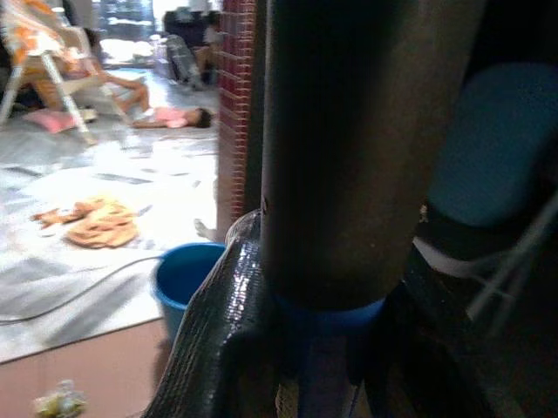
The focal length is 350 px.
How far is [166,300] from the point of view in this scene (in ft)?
2.76

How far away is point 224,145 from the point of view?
42.73 inches

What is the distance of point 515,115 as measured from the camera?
34.67 inches

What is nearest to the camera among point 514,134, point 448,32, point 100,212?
point 448,32

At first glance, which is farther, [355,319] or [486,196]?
[486,196]

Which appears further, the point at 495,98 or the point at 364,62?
the point at 495,98

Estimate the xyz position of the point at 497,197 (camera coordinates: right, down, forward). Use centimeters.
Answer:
(55.3, -1.6, 90.3)

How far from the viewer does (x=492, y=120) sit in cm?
92.3

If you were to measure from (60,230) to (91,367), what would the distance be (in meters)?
0.70

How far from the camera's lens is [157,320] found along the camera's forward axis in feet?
3.52

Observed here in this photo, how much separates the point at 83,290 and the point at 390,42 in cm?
130.3

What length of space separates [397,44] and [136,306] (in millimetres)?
1203

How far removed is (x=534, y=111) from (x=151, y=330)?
3.818 feet

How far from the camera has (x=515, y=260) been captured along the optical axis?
2.749ft

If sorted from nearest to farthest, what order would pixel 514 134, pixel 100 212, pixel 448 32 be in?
pixel 448 32 < pixel 514 134 < pixel 100 212

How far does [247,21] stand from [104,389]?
0.96 meters

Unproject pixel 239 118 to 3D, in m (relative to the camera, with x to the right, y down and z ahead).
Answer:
(-0.110, -0.229, 0.959)

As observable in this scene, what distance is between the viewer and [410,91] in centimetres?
7.0

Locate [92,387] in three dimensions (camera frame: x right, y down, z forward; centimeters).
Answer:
(-46.0, 45.4, 87.1)

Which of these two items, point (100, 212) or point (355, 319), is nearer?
point (355, 319)

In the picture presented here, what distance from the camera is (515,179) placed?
87.5 centimetres

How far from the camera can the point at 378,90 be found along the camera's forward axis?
7.0 centimetres

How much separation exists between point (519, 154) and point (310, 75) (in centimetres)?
99.1
